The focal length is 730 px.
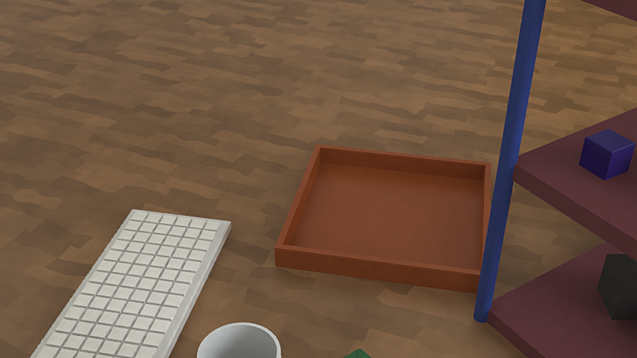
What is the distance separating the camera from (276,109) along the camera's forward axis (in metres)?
1.17

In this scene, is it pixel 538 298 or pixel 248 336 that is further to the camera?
pixel 538 298

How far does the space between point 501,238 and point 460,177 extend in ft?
0.96

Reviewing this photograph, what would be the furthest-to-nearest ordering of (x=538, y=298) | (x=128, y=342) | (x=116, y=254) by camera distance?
(x=116, y=254), (x=538, y=298), (x=128, y=342)

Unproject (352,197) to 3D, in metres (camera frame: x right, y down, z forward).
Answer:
(0.044, 0.025, 0.963)

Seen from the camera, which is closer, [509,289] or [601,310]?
[601,310]

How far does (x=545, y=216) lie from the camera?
93.4 centimetres

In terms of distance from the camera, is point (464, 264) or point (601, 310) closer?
point (601, 310)

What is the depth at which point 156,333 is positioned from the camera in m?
0.74

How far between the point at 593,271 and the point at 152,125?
0.67m

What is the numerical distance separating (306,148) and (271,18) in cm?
50.1

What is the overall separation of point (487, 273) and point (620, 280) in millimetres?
133

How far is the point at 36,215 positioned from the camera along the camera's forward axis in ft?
3.08

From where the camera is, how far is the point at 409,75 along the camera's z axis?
4.157 feet

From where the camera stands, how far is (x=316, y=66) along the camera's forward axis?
4.259ft

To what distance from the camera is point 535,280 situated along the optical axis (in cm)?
80.8

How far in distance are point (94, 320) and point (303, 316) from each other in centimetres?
21.8

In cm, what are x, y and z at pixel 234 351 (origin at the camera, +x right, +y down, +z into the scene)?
(-7.3, 15.0, 63.6)

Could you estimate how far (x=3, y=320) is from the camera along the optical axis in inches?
30.85

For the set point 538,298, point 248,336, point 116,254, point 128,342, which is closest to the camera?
point 248,336

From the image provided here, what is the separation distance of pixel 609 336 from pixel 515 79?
29.8cm

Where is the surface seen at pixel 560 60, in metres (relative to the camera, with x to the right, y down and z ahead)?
(0.435, -0.212, 1.316)

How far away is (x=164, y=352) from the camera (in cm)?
72.9
